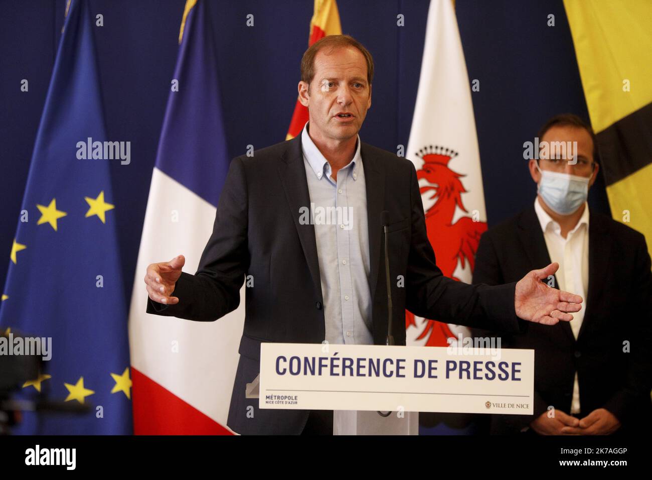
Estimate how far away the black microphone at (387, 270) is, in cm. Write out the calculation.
Edge pixels: (386, 212), (390, 345)
Physical span across the view: about 38.5 cm
Apparent span = sqrt((390 - 386)^2 + (345 - 212)^2) = 133 px
Focal length: about 640 px
Distance from the camera = focal length * physical span / apparent span = 640 * 38.5 / 133 = 185.3 cm
